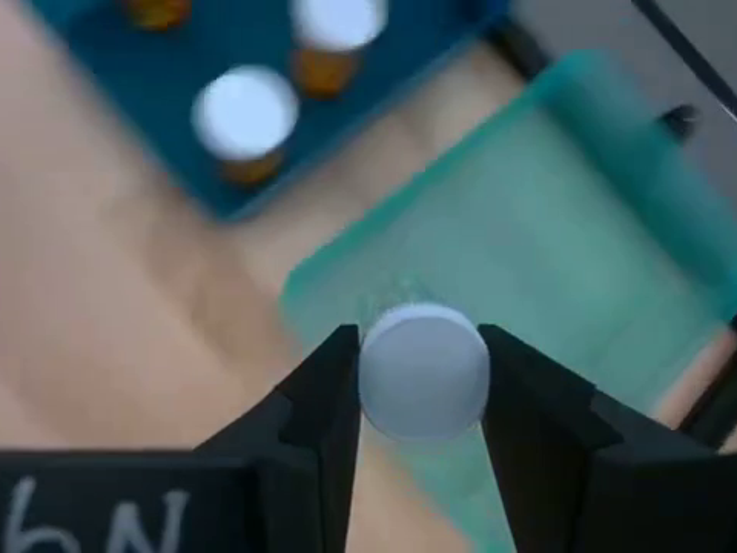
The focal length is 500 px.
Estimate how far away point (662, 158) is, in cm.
33.5
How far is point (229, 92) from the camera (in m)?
0.245
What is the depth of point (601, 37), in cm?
40.4
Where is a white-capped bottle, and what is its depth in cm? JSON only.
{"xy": [421, 370], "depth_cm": 9.2}
